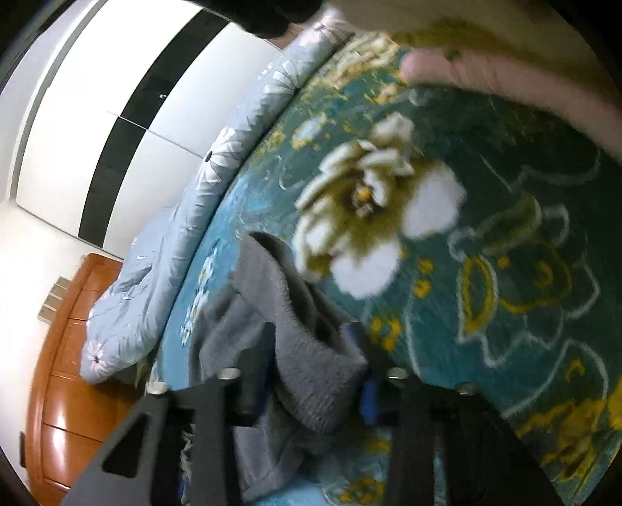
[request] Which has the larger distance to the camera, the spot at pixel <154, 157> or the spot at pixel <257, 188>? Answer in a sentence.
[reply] Seen from the camera, of the spot at pixel <154, 157> and the spot at pixel <257, 188> the further one is the spot at pixel <154, 157>.
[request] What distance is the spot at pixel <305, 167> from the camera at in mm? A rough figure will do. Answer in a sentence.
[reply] The photo places the spot at pixel <305, 167> at a depth of 259 millimeters.
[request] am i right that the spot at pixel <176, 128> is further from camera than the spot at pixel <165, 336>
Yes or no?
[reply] Yes.
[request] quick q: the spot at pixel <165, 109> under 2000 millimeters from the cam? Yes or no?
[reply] Yes.
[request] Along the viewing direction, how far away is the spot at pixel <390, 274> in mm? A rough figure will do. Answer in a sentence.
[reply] The camera sees the spot at pixel <390, 274> at a depth of 129 millimeters.
